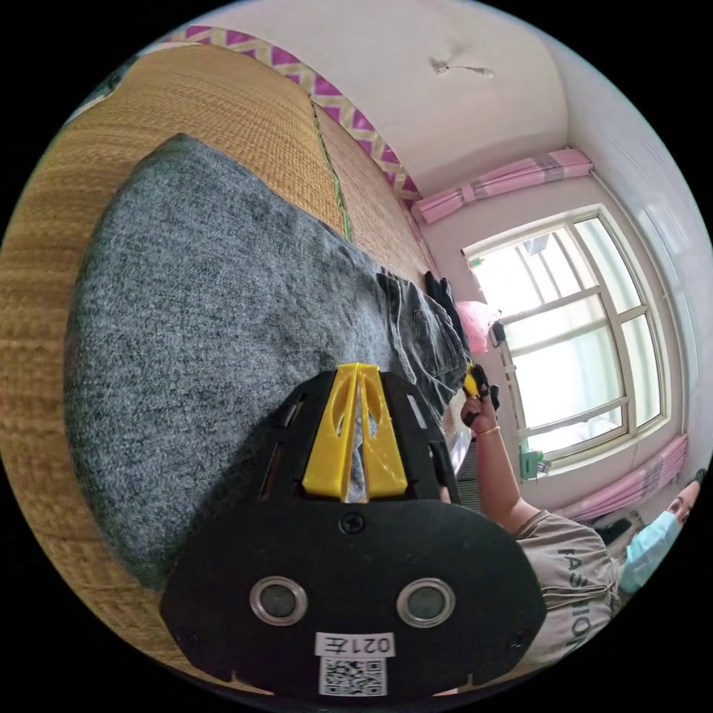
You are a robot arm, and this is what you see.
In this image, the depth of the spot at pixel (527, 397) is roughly 130.0 centimeters.
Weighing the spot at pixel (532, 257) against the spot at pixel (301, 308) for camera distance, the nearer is the spot at pixel (301, 308).
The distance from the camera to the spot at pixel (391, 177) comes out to 135.6 centimeters.
